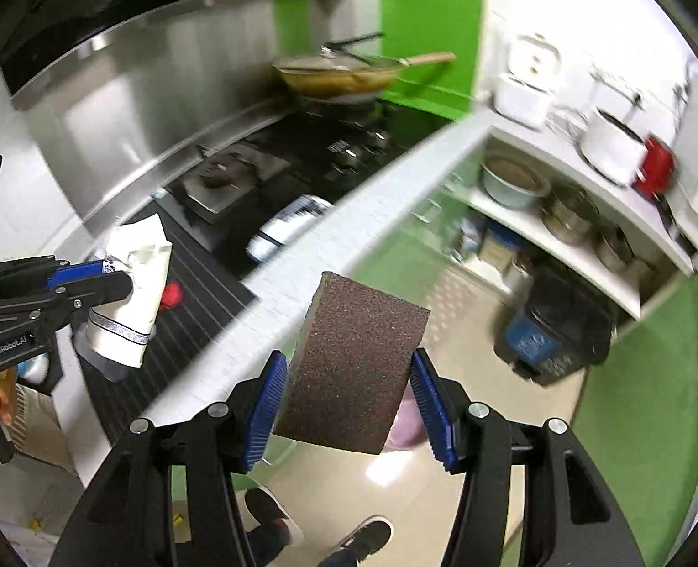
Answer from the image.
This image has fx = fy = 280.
depth to the cup near (143, 305) ... 14.0 cm
the pink bucket near (407, 425) camera range ... 82.9 cm
estimated depth of pixel (284, 502) ... 76.3 cm
the brown sponge block near (352, 364) depth ... 10.7 cm
measured depth of pixel (530, 263) ... 103.9 cm
3D dist pixel (337, 263) to pixel (162, 196) ... 45.2 cm
pixel (361, 497) distance to camera ... 77.4 cm
